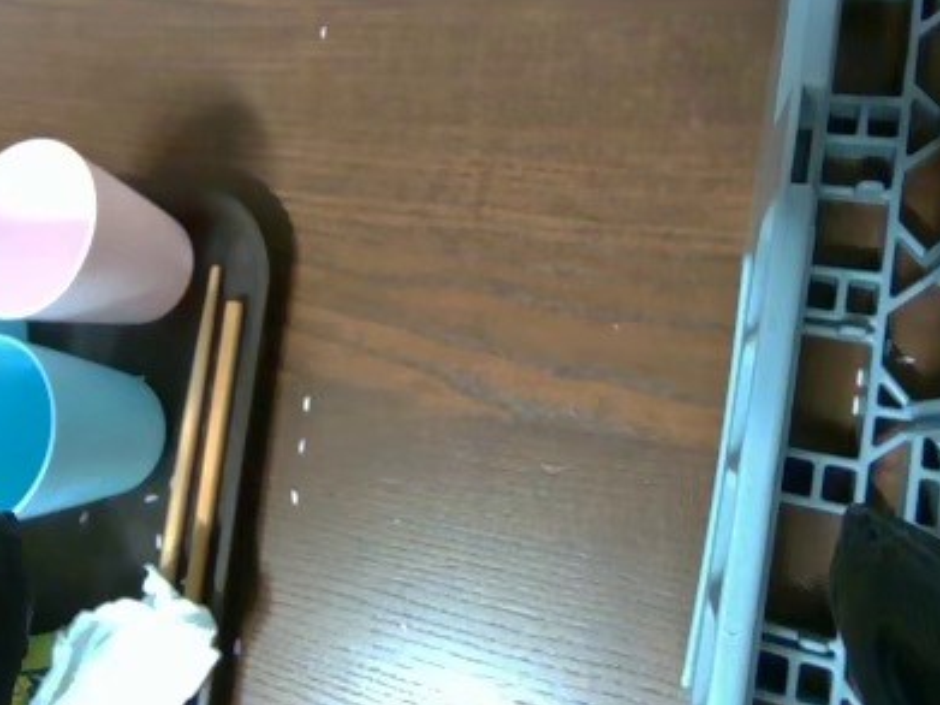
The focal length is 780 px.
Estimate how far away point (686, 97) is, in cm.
33.0
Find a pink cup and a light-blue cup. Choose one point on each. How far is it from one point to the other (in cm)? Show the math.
Pink cup: pixel (46, 277), depth: about 33.6 cm
Light-blue cup: pixel (85, 427), depth: about 31.9 cm
Offset across the image: about 6.6 cm
Depth offset = 33.6 - 31.9 = 1.7 cm
Total distance = sqrt(offset across the image^2 + depth offset^2) = sqrt(6.6^2 + 1.7^2) = 6.8 cm
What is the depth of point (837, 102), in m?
0.29
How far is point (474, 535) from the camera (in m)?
0.33
